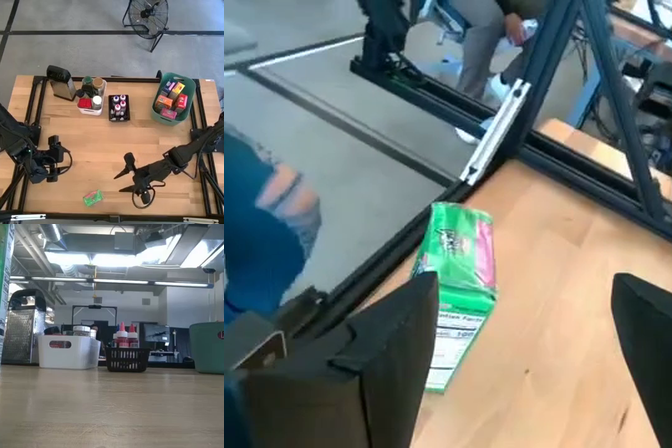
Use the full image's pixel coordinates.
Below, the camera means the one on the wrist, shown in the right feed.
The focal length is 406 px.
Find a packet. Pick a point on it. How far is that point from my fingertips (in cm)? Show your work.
Where the fingertips would meet: at (530, 290), depth ≈ 10.9 cm
Packet: at (458, 292), depth ≈ 22.6 cm
Ahead = object depth − fingertip depth = 22.6 − 10.9 = 11.7 cm
Right of the fingertips ≈ -2.9 cm
Down from the fingertips ≈ 2.1 cm
Distance = √(ahead² + right² + down²) = √(11.7² + (-2.9)² + 2.1²) = 12.2 cm
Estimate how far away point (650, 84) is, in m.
0.289
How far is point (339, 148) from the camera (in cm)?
177.6
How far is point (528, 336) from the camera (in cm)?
36.7
